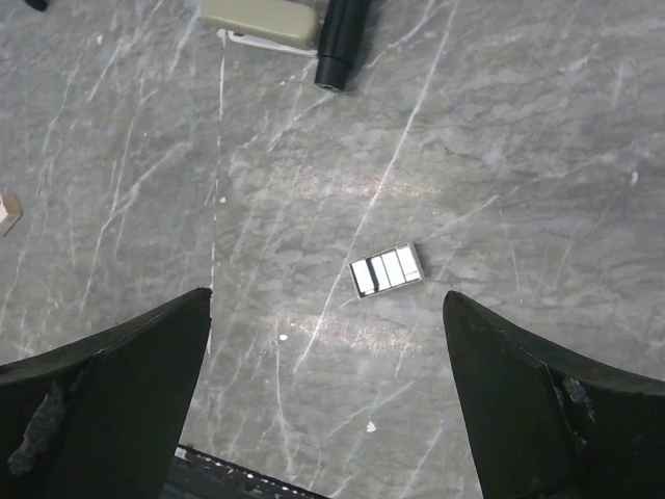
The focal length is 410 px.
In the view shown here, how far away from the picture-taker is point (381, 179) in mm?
328

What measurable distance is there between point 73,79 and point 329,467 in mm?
513

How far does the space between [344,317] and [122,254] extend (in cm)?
27.3

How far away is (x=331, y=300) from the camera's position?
1.140 ft

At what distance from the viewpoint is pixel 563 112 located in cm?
27.5

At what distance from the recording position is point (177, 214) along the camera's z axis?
41.7cm

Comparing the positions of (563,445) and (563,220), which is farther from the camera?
(563,220)

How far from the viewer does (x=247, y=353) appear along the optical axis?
0.384m

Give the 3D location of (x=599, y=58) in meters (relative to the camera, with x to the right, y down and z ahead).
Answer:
(0.170, -0.124, 0.266)

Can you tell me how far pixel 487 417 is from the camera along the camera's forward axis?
4.09 inches

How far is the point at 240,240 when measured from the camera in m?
0.385

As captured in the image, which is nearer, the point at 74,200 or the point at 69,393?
the point at 69,393

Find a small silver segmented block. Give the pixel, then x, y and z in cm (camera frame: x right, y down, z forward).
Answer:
(388, 270), at (3.8, 1.9, 32.2)

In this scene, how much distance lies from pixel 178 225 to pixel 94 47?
243mm

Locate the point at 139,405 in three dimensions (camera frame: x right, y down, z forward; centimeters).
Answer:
(-4.8, 3.8, 9.8)

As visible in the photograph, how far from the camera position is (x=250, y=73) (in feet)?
1.236

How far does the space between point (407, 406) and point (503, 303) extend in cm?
11.1

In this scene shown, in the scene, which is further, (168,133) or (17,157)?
(17,157)
